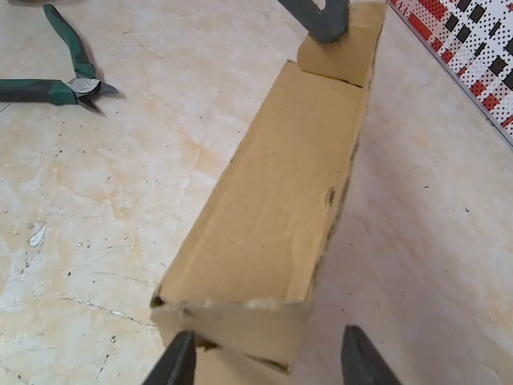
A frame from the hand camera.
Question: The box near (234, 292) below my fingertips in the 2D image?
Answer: no

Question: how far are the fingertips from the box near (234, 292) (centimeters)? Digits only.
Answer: 3

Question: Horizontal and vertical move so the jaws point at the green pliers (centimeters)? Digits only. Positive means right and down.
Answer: -21, +0

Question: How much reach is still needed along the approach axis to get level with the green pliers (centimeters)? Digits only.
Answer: 26

